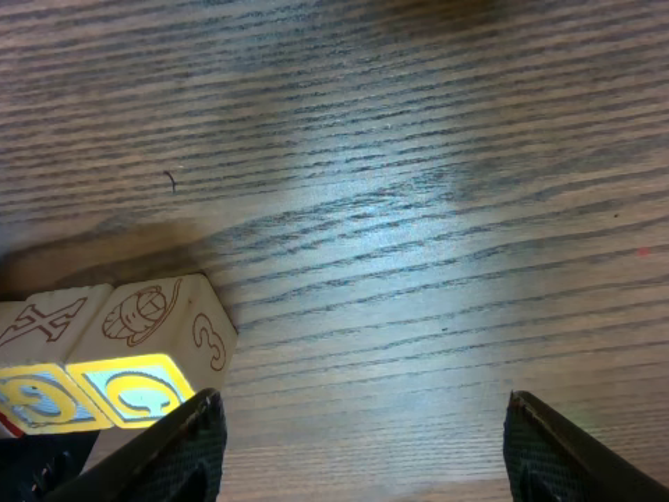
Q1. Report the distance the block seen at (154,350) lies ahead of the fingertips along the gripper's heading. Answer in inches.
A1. 0.7in

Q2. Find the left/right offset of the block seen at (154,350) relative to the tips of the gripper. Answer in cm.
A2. left by 5.1cm

